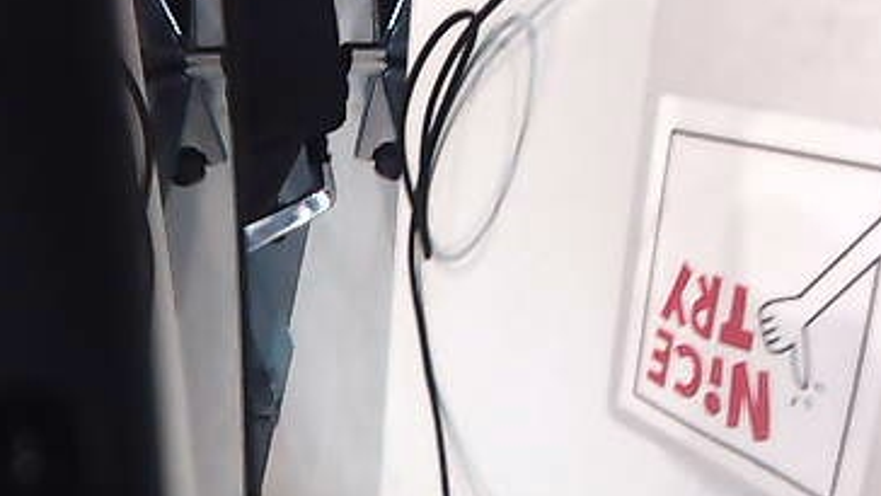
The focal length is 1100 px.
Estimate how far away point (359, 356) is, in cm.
208.3
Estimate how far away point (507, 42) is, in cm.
40.7
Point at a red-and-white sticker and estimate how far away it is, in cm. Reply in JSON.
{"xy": [778, 218], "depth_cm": 26.2}
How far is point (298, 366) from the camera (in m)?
2.483
